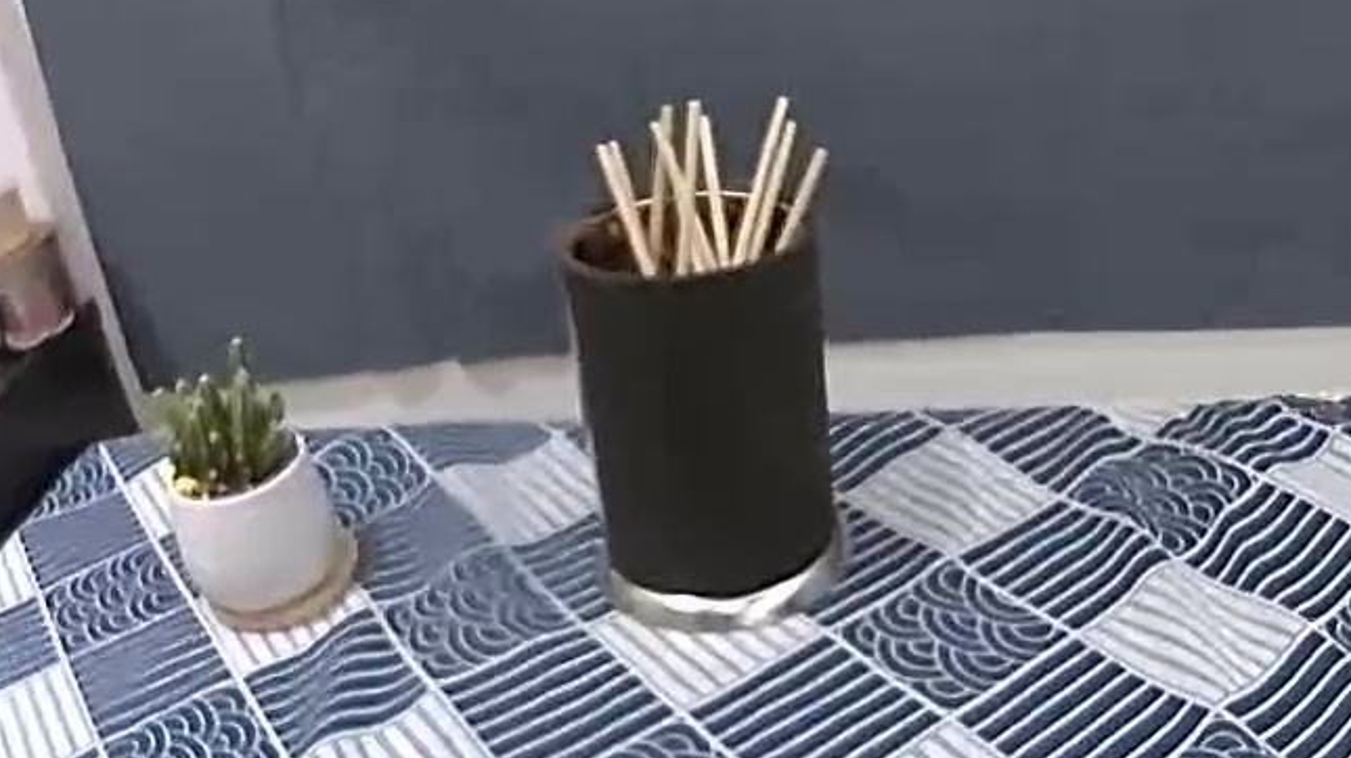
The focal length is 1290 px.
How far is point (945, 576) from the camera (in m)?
0.573
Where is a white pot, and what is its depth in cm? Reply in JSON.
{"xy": [269, 543], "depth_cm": 56.9}
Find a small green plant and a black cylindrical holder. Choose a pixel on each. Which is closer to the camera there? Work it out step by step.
Small green plant: at (223, 430), depth ≈ 56.1 cm
Black cylindrical holder: at (700, 373), depth ≈ 50.4 cm
Comparison: 50.4 < 56.1
Answer: black cylindrical holder
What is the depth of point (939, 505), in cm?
62.3
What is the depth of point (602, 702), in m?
0.527
